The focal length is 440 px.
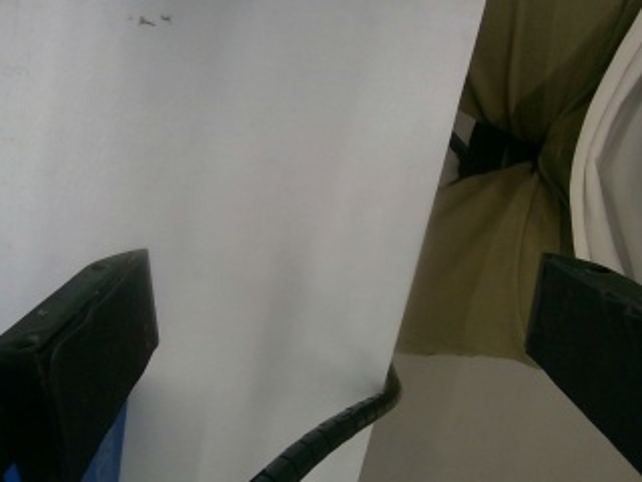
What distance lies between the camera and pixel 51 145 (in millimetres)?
212

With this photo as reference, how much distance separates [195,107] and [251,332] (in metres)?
0.122

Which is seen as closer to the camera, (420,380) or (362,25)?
(362,25)

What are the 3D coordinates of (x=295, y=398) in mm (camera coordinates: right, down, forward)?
(-15, 90, 247)

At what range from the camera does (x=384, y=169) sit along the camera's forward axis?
23.2 cm

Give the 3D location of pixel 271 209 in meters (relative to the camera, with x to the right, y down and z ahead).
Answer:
(-0.026, -0.016, 0.229)

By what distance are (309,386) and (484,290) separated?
181 millimetres

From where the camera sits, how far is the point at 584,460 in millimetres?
1076

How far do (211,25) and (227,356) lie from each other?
0.173 meters

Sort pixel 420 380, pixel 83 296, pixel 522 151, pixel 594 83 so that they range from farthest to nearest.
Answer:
pixel 420 380
pixel 522 151
pixel 594 83
pixel 83 296

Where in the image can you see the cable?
(338, 430)

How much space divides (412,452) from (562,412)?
369mm

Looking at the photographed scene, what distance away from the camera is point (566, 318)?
0.274 feet

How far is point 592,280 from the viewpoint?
79mm

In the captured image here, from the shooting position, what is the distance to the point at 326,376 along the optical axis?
24.7cm

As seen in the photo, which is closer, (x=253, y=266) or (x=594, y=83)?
(x=253, y=266)

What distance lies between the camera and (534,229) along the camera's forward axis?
14.15 inches

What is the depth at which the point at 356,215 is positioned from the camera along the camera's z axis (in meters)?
0.235
